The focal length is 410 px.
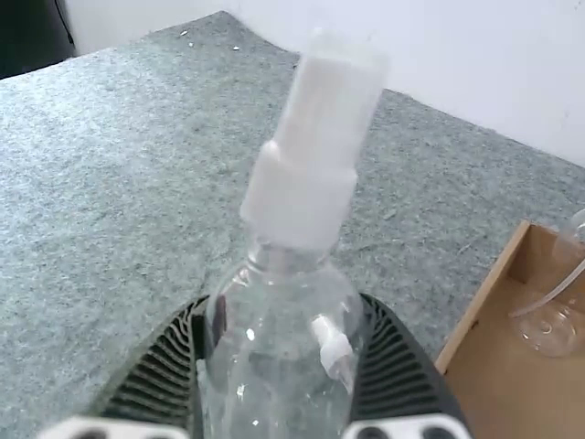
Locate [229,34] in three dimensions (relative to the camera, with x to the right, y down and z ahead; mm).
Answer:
(-103, -272, 605)

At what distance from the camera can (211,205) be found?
368 millimetres

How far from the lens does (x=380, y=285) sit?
329 millimetres

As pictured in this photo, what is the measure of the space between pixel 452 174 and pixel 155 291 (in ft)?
1.00

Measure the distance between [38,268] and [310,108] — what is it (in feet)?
1.01

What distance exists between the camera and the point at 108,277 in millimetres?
307

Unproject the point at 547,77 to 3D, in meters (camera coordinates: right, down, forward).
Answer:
(0.260, -0.151, 0.436)

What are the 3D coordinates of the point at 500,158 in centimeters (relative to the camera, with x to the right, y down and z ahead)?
(21.5, -6.6, 44.4)

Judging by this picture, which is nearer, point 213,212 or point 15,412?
point 15,412

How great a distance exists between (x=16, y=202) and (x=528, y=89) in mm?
525

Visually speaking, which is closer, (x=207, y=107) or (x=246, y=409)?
(x=246, y=409)

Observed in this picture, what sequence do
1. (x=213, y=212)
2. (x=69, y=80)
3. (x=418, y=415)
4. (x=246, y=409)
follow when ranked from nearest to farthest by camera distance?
(x=418, y=415) → (x=246, y=409) → (x=213, y=212) → (x=69, y=80)

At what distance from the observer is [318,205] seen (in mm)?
96

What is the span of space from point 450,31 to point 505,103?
0.342 ft

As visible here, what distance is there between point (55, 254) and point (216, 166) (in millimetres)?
157

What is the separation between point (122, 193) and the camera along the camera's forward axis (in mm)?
373

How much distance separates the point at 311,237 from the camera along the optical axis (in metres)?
0.10

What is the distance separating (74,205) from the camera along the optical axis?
0.36m

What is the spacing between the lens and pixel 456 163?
17.18 inches

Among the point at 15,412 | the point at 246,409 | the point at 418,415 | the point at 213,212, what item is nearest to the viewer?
the point at 418,415

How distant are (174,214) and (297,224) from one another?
0.28m

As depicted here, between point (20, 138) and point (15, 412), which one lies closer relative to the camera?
point (15, 412)

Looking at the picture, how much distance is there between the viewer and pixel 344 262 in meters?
0.34
